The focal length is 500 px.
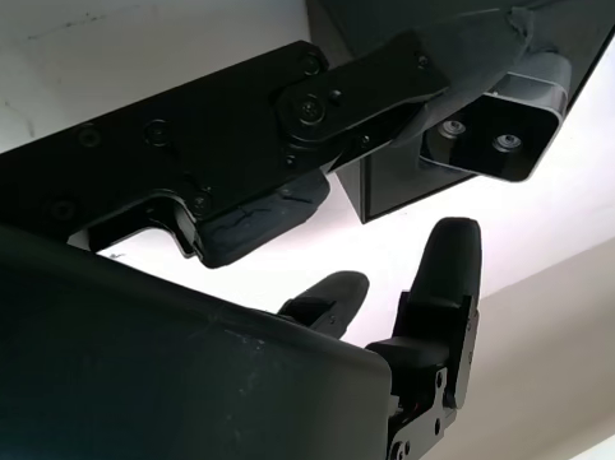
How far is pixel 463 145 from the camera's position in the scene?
0.148m

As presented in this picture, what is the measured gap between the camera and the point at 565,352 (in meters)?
0.972

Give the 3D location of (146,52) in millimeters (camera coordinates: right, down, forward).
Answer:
(-43, -47, 137)

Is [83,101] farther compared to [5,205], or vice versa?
[83,101]

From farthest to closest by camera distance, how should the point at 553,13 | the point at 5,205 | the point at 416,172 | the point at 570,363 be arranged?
the point at 570,363 → the point at 416,172 → the point at 553,13 → the point at 5,205

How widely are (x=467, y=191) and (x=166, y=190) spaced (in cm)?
27.2

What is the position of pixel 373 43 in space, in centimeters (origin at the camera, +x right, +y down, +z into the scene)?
(1.5, -4.4, 11.6)

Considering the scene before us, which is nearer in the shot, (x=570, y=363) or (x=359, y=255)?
(x=359, y=255)

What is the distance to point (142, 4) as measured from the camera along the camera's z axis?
0.409 feet

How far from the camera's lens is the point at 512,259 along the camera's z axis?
1.850 ft

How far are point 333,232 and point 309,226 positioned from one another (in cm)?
2.5

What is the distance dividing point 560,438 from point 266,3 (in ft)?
3.312

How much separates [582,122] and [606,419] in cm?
78.4

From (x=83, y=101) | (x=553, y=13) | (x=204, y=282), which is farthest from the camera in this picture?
(x=204, y=282)

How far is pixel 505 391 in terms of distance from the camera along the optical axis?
0.970 meters

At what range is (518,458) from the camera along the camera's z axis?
0.894 meters

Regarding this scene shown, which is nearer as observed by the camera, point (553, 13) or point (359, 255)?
point (553, 13)

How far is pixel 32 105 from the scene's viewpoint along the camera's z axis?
13.9 centimetres

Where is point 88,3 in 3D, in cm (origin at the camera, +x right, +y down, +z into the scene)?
(-5.0, -5.2, 12.0)

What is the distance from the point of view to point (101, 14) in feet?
0.405

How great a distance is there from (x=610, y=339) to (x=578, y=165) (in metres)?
0.769

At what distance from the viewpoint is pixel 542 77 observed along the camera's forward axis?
132 mm
